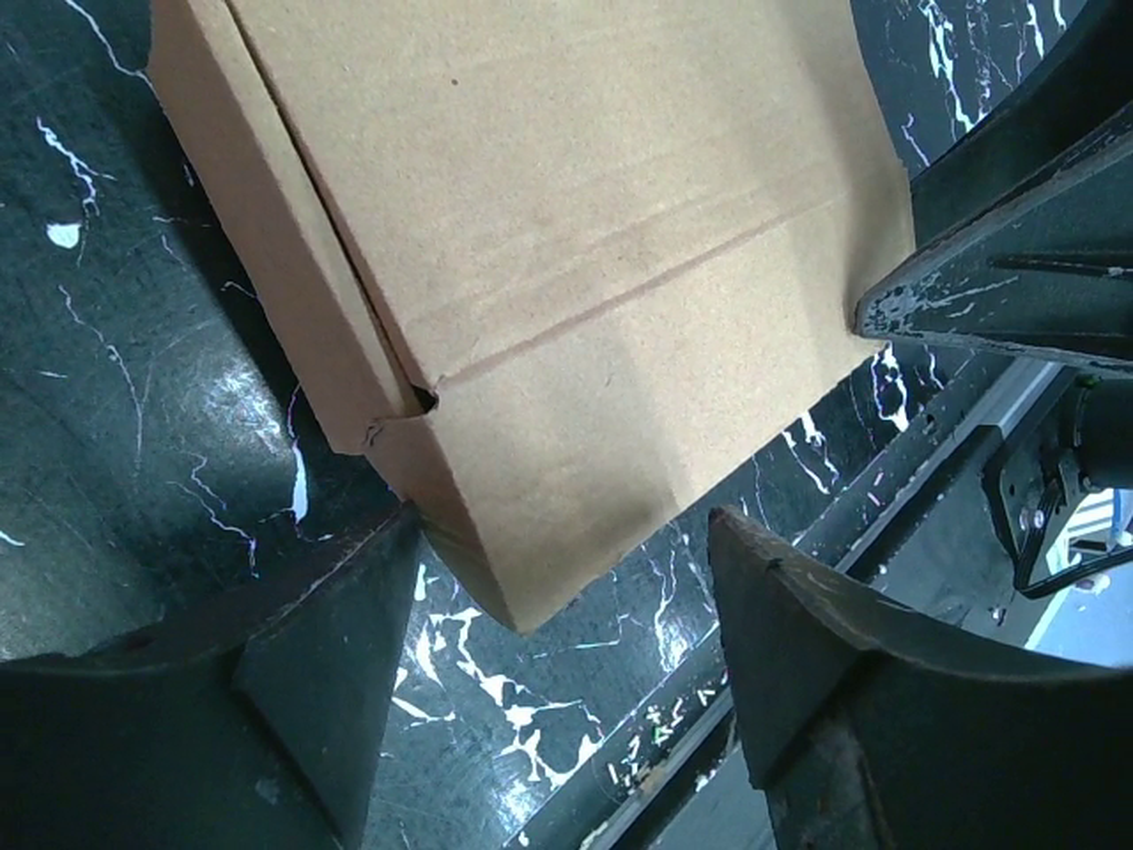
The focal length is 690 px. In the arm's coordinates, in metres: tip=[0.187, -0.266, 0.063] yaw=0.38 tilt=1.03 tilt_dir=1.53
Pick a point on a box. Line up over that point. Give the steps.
Box: at (560, 247)
Spot straight below the gripper: (560, 520)
Gap right in the image ≈ -0.008 m
Gap up in the image ≈ 0.055 m
Image right, in the arm's axes = (cos(yaw), sin(yaw)) = (cos(0.38), sin(0.38)) = (0.929, 0.371)
Image up, in the arm's axes = (-sin(yaw), cos(yaw)) = (-0.371, 0.929)
Move = gap right * image right + gap up * image up = -0.008 * (0.929, 0.371) + 0.055 * (-0.371, 0.929) = (-0.028, 0.048) m
New position = tip + move = (0.187, -0.266) + (-0.028, 0.048) = (0.159, -0.218) m
Distance to move = sqrt((-0.028)^2 + 0.048^2) = 0.056 m
Already lined up (within 0.02 m)? 0.056 >= 0.02, so no
